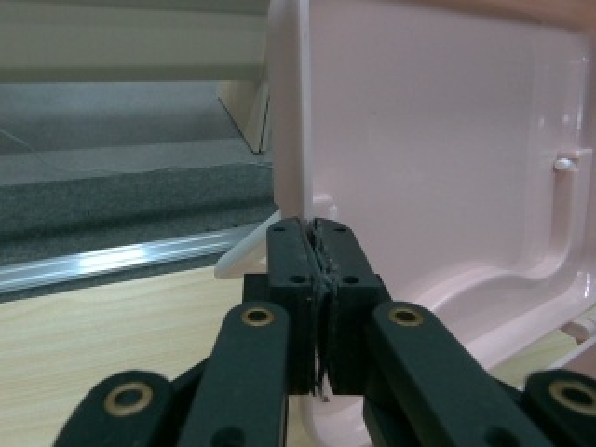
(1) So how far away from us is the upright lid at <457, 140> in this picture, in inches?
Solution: 8.2 in
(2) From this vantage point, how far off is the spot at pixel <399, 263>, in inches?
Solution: 7.6 in
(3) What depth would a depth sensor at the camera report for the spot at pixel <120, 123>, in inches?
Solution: 66.0 in
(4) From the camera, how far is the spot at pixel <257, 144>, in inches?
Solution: 66.0 in
